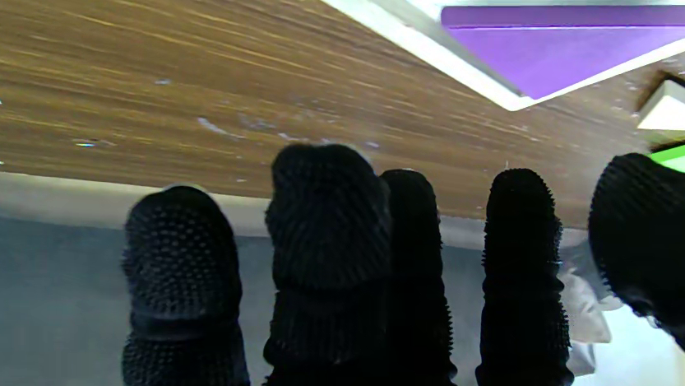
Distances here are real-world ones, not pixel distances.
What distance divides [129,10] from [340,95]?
0.088 m

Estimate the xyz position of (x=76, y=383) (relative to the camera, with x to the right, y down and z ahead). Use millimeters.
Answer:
(-196, 141, 335)

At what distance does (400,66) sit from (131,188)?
8.65 inches

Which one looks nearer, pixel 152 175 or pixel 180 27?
pixel 180 27

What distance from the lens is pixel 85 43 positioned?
0.166 m

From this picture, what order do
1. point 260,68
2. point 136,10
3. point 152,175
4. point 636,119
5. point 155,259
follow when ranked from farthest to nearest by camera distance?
point 152,175, point 636,119, point 260,68, point 136,10, point 155,259

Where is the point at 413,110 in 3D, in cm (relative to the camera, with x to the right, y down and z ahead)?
(3.5, -4.0, 22.2)

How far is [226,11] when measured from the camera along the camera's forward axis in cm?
15.3

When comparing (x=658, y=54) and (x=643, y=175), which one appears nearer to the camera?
(x=643, y=175)

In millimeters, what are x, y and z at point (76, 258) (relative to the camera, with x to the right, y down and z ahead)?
(-207, 52, 364)

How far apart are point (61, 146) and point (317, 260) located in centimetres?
22.7

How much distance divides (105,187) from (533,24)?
0.280 m

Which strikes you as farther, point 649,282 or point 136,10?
point 136,10

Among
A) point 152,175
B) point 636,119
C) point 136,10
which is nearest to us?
point 136,10

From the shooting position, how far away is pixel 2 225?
34.3 centimetres

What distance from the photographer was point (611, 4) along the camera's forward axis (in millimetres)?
146

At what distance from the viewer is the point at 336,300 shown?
0.246 feet

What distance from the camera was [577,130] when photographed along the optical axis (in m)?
0.250

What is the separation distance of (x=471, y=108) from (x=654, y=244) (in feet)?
0.550

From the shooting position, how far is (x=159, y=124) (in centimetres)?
22.8

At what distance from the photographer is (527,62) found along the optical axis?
6.68 inches

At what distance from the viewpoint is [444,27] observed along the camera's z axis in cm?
15.2

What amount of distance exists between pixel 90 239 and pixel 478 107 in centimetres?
31.8
